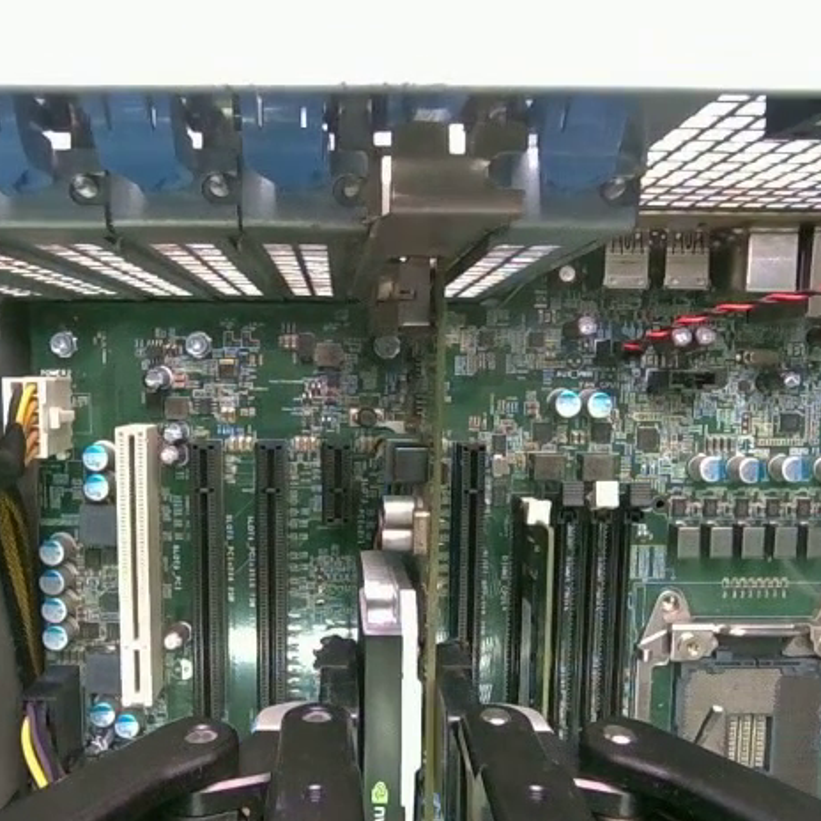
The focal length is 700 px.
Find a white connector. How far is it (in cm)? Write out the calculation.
Position in the image: (138, 567)
Edge pixels: (137, 423), (142, 706)
Apparent size = √((142 − 137)² + (706 − 423)²) = 283 px
Actual size ≈ 8.6 cm
Distance = focal length × actual size ÷ apparent size = 700 × 8.6 ÷ 283 = 21.3 cm
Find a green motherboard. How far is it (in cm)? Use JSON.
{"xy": [675, 445], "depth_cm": 22.1}
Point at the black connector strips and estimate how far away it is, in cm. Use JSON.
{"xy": [271, 567], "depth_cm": 22.2}
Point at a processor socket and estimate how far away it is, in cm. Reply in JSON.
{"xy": [754, 664], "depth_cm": 22.5}
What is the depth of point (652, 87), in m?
0.067
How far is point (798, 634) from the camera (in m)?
0.224
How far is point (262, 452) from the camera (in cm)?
21.7
